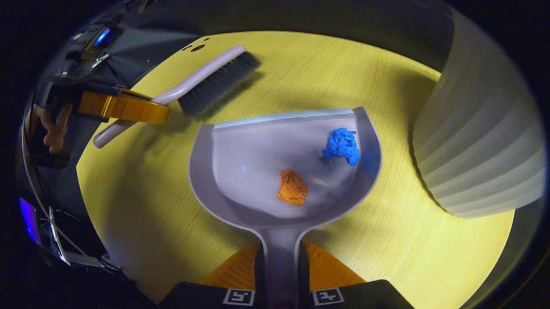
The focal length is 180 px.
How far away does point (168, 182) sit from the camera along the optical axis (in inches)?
8.90

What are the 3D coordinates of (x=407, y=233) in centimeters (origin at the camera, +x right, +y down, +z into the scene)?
(13.6, 8.9, 12.8)

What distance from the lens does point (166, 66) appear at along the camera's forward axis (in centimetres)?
46.8

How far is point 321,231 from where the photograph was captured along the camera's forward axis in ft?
0.507

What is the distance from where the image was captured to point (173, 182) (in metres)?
0.224

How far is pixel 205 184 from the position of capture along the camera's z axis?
0.544 ft

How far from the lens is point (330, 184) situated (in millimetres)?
164

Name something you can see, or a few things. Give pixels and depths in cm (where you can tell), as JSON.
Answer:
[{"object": "garbage bin", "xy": [477, 135]}, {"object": "broom", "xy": [211, 76]}, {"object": "dustpan", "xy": [254, 157], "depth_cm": 18.8}, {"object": "worktop", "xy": [399, 241], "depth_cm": 12.7}, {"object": "blue scrap", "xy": [342, 145], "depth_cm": 17.1}, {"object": "orange scrap", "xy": [293, 188], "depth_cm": 16.8}]

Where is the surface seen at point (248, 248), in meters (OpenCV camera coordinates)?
(-0.021, 0.081, 0.118)

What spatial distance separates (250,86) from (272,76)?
4.3cm

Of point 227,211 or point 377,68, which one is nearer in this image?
point 227,211

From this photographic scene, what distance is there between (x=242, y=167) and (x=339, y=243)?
0.133 meters

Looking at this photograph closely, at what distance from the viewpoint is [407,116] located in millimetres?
191

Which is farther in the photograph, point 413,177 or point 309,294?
point 413,177

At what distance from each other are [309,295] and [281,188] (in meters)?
0.119

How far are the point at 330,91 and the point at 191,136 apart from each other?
223 millimetres

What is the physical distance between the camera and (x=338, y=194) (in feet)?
0.519

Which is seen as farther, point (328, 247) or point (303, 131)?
point (303, 131)
